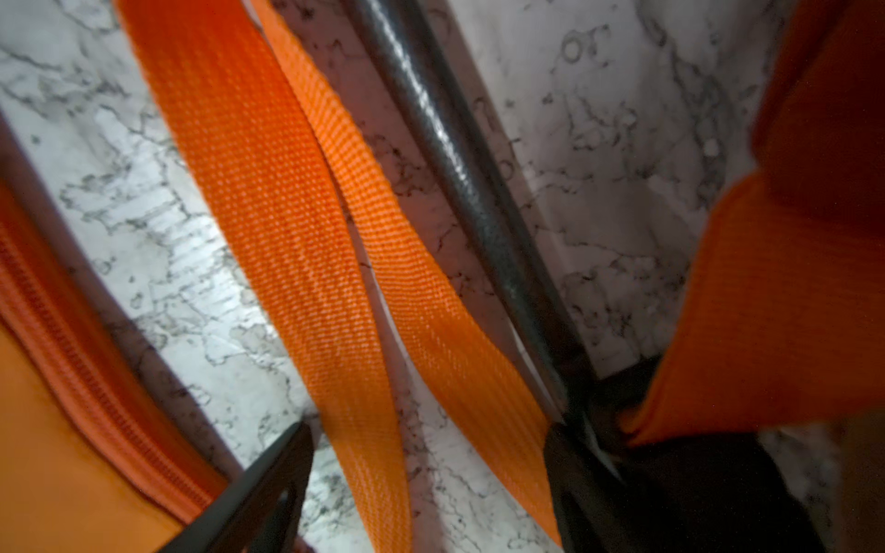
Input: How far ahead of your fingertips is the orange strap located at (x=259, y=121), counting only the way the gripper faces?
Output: Around 0.5 inches forward.
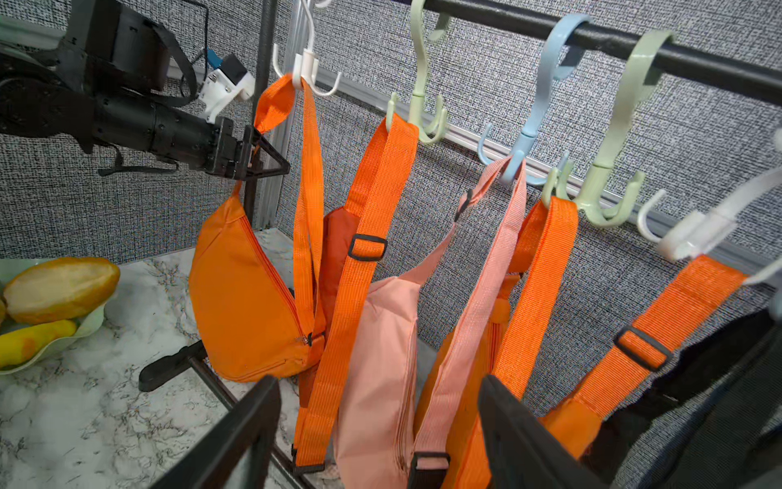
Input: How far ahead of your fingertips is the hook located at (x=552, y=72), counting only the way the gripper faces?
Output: Around 7.5 inches forward.
